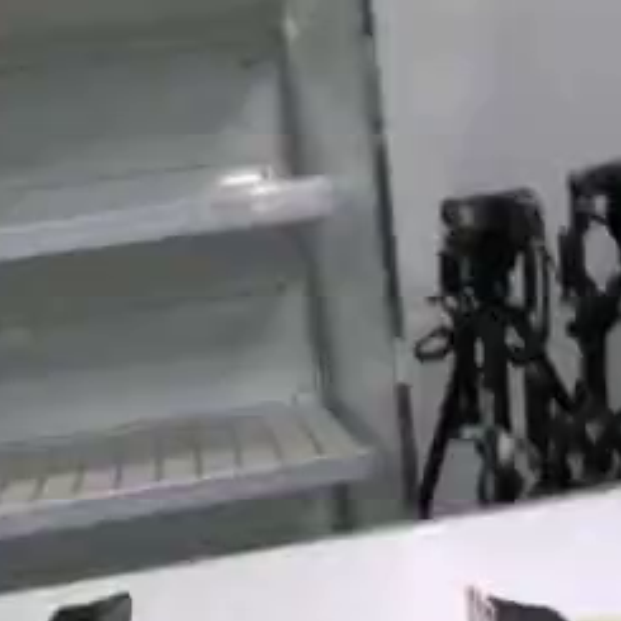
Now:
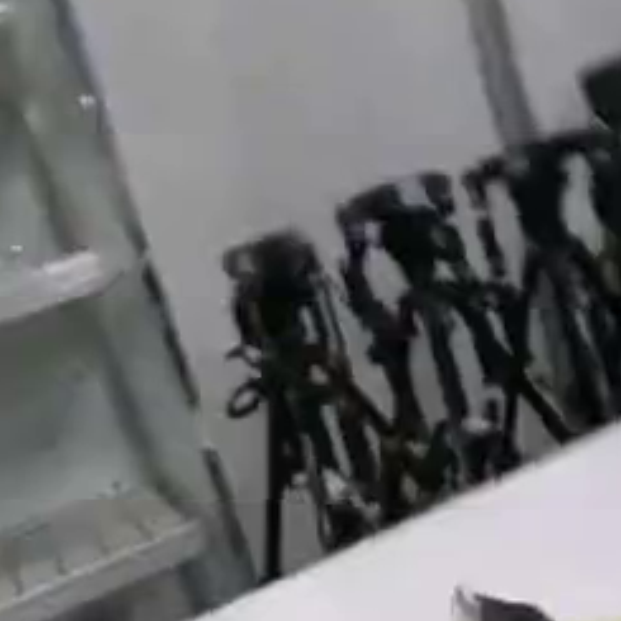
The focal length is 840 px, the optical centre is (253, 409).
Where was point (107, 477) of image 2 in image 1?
[289, 388]
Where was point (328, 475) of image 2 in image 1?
[501, 434]
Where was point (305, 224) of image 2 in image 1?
[539, 188]
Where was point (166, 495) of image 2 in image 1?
[339, 417]
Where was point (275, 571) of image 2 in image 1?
[425, 513]
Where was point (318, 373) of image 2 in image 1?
[512, 335]
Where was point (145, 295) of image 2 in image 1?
[374, 227]
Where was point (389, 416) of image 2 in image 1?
[572, 392]
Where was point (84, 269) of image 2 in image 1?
[320, 193]
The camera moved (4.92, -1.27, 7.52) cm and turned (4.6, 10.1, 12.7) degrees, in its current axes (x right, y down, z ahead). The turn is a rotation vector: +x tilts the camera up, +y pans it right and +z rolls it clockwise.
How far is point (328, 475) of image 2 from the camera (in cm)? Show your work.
Match in image 1: (501, 434)
Lens distortion: small
Without the rotation = (501, 434) rotated by (-4.6, -10.1, -12.7) degrees = (355, 462)
Shift in x = 355 − 328 = 27 px
Pixels from centre = 355 − 253 = 102 px
Depth = (focal length × move right − pixels from centre × move ahead) / shift = (840 × 4.92 − 102 × 7.52) / 27 = (4132.8 − 767.04) / 27 = 3365.76 / 27 = 124.7 cm
